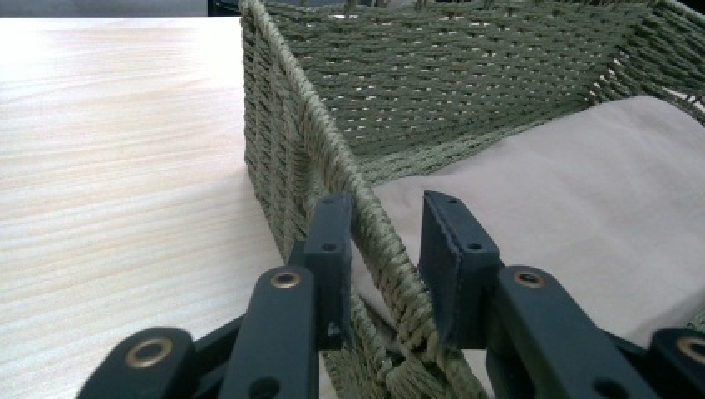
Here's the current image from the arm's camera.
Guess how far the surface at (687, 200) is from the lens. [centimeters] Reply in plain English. Looking through the camera, the surface at (687, 200) is about 24.5 centimeters away.
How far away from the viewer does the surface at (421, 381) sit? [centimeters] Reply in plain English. As far as I can tell, the surface at (421, 381) is 8.6 centimeters from the camera.
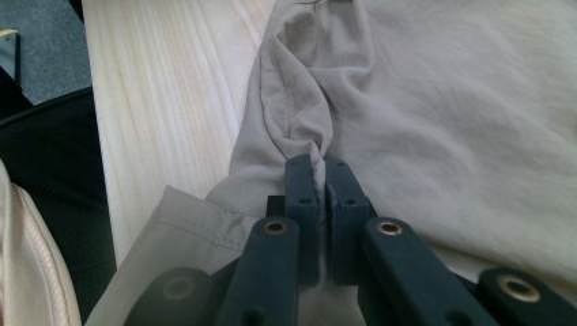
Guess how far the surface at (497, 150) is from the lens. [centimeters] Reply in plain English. Looking through the camera, the surface at (497, 150) is about 10.5 centimeters away.
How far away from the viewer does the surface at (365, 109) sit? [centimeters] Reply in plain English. As far as I can tell, the surface at (365, 109) is 12.0 centimeters from the camera.
